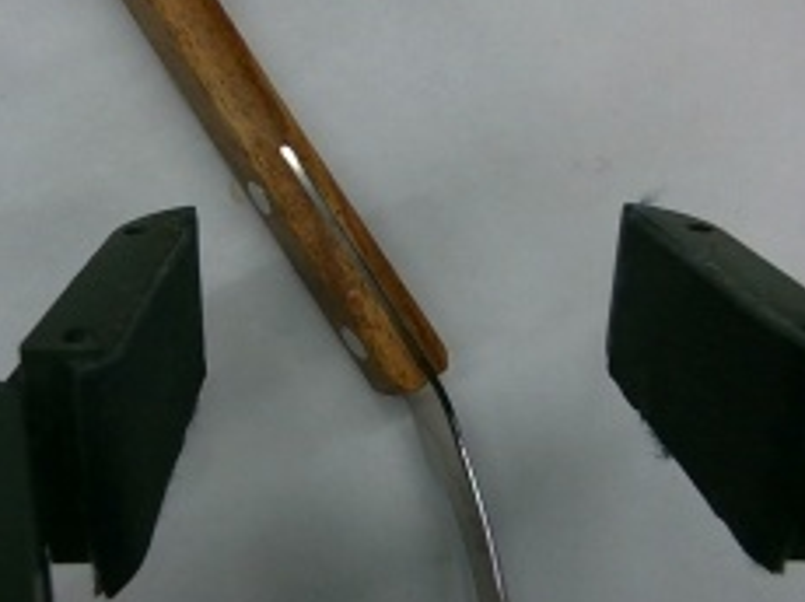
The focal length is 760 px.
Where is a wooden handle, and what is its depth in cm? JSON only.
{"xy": [334, 250], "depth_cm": 11.5}
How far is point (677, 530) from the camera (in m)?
0.121
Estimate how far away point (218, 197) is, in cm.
12.8
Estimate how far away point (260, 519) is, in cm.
11.9
